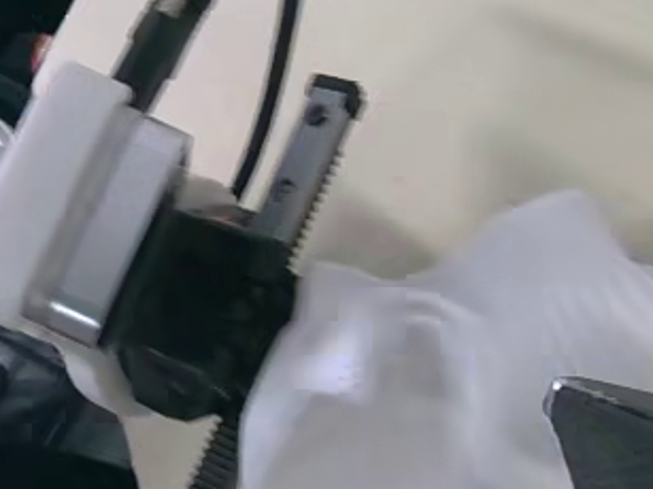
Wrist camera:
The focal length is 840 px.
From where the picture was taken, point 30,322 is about 146 mm away.
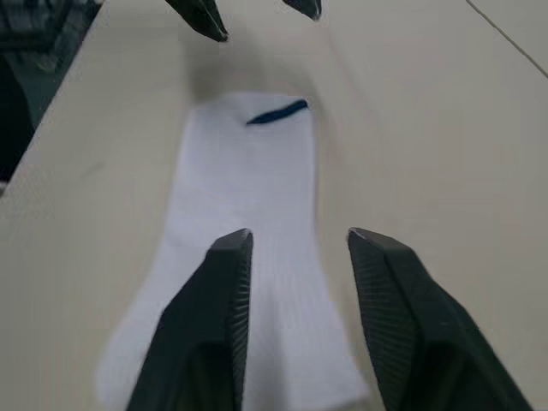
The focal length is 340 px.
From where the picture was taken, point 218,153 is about 192 mm away.
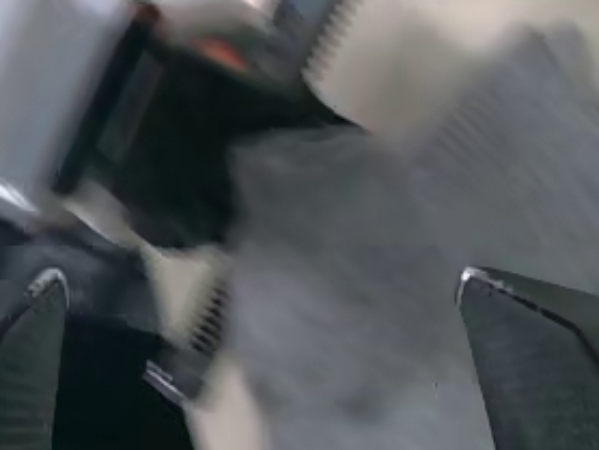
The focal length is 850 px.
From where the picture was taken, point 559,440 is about 81 mm away.
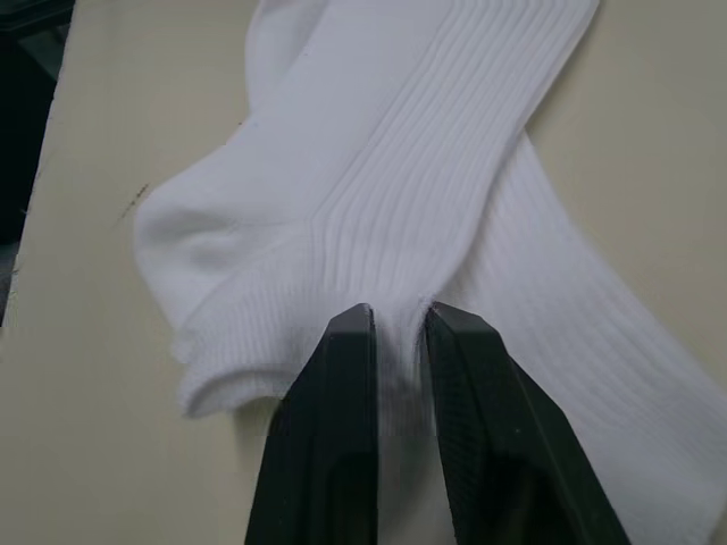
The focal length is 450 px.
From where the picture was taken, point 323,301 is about 105 mm away.
